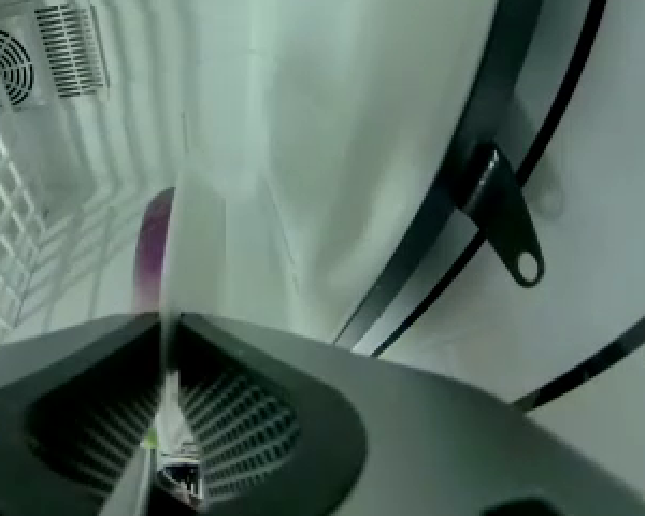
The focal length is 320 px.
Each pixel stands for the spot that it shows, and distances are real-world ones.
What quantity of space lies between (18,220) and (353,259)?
28.1 centimetres

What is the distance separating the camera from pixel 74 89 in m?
0.204

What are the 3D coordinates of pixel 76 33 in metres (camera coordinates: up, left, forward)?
(0.180, 0.188, 0.167)

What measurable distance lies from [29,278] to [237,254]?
0.679ft

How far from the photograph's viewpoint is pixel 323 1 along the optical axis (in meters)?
0.138

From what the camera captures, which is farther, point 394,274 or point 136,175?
point 136,175

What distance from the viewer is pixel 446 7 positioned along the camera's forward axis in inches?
3.37

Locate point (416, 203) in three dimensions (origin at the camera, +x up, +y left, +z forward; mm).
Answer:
(20, -37, 135)

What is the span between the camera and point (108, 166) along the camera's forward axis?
0.286 metres

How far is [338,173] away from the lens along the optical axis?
0.573ft

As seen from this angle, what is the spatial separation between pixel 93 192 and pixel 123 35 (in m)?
0.192

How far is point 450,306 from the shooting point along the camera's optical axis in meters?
0.202

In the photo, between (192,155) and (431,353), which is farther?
(192,155)

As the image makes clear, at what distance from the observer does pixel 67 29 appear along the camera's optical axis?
16.1cm

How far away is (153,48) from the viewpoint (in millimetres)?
208

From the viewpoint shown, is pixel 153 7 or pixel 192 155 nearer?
pixel 153 7

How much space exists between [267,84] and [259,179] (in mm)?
126
